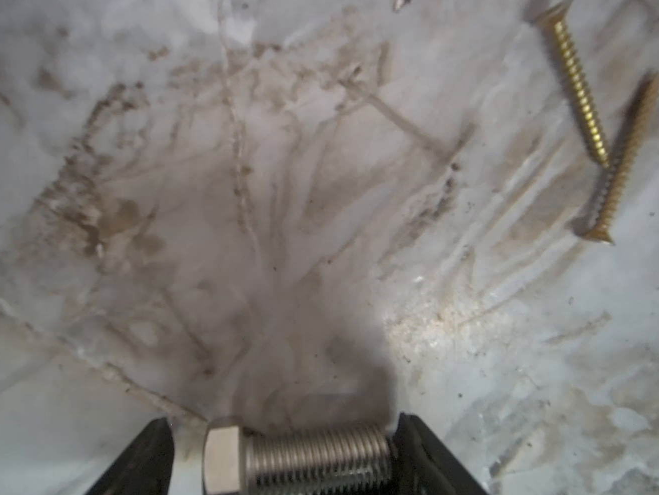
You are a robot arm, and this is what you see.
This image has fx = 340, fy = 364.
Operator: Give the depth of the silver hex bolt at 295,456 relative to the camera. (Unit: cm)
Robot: ~9.2 cm
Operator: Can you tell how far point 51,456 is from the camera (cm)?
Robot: ~9.4 cm
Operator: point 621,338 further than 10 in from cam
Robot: no
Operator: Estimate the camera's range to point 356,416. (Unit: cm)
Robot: ~10.4 cm
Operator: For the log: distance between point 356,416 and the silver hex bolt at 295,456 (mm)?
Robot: ~22 mm
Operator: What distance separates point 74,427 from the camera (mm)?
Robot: ~93 mm
